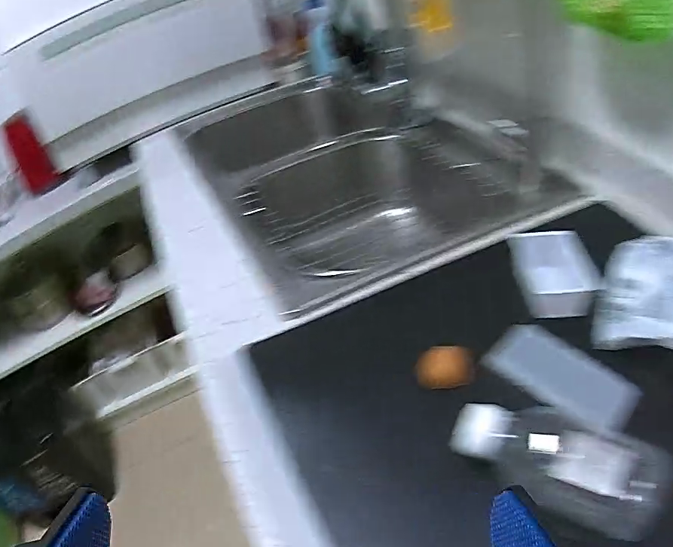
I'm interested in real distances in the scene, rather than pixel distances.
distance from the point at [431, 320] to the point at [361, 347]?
6.3 cm
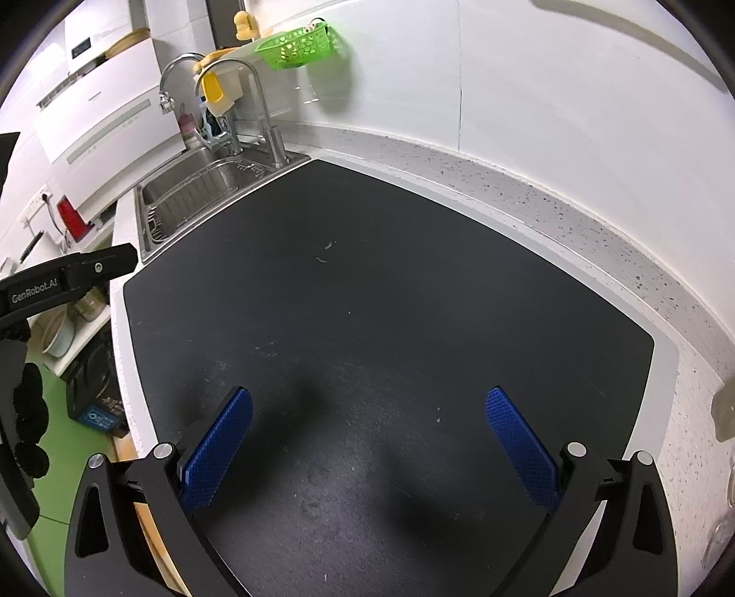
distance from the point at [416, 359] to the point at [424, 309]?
5.4 cm
